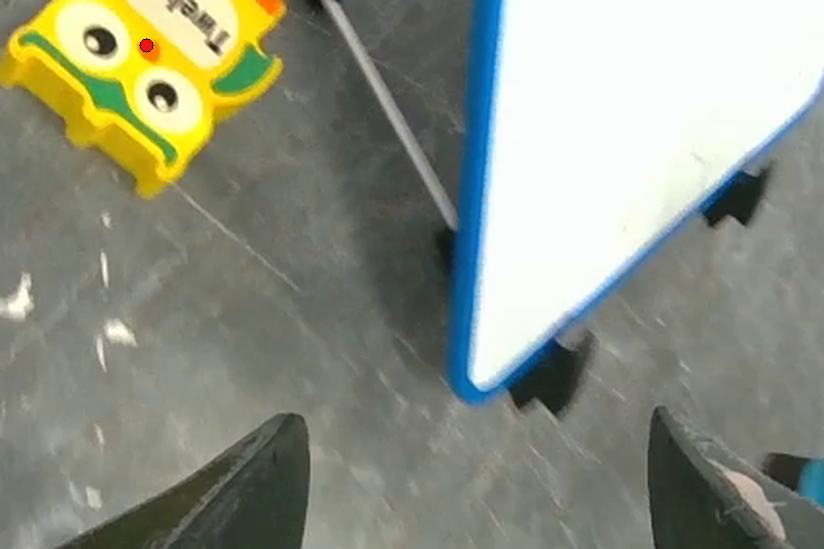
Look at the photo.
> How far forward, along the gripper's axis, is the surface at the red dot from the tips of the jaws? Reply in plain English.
Roughly 11.3 centimetres ahead of the tips.
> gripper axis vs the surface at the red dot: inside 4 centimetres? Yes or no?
No
